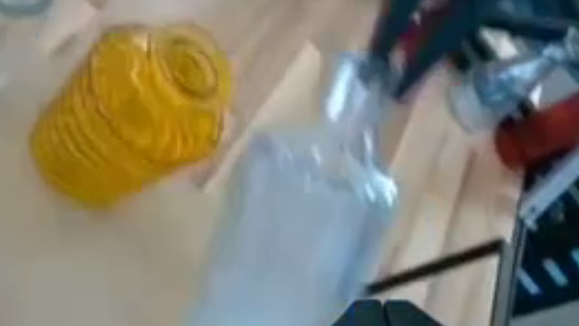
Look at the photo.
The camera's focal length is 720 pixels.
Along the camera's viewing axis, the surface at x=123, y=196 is 378 mm out.
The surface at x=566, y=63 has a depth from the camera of 766 mm.
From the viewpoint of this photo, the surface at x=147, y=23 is 530 mm away.
